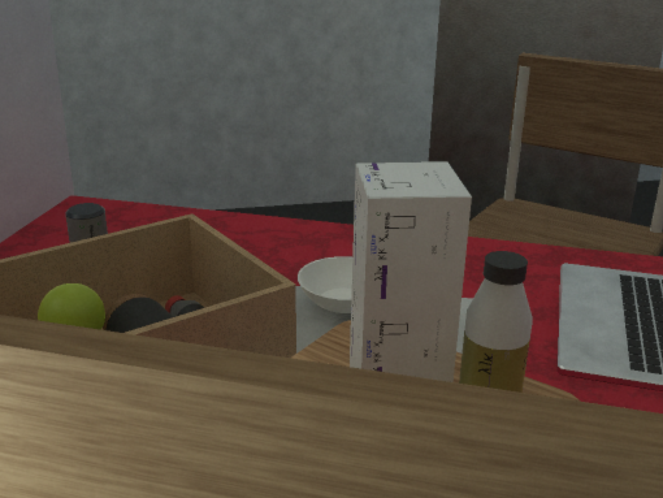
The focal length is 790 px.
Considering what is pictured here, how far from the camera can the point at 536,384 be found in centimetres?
69.6

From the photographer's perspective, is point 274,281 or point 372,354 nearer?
point 372,354

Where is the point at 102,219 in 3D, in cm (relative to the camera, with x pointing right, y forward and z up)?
(-31.5, 106.4, 4.1)

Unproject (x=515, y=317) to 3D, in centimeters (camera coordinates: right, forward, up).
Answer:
(13.2, 57.0, -4.9)

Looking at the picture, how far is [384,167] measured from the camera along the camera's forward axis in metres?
0.60

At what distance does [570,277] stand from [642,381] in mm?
265

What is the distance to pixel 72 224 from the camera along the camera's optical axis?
105.1 cm

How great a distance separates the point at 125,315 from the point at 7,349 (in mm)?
640

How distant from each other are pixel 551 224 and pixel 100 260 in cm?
132.1

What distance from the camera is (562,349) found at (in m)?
0.99

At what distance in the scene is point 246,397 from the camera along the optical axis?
274mm

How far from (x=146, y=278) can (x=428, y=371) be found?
0.58m

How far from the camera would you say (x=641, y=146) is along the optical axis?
1940mm

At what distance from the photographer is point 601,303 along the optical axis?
110.3 centimetres

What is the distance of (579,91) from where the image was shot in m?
1.98
